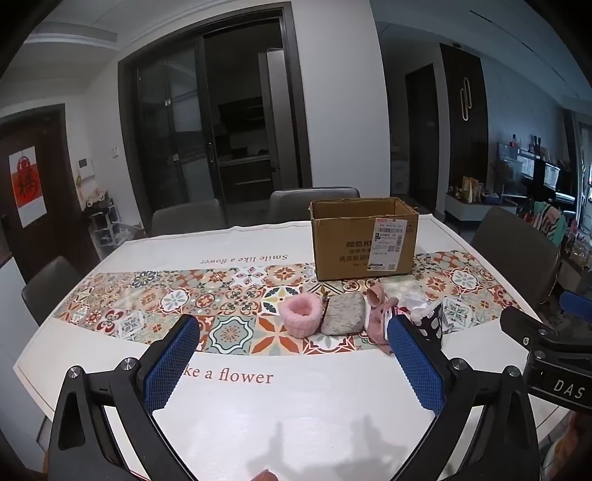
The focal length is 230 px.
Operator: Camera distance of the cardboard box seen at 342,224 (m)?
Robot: Estimated at 0.447 m.
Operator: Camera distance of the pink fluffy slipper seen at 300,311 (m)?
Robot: Estimated at 0.403 m.
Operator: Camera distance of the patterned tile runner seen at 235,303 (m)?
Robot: Estimated at 0.481 m.
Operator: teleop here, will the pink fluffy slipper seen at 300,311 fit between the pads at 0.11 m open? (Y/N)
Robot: Y
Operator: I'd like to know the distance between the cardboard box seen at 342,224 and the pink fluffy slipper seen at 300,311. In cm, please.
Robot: roughly 18.8 cm
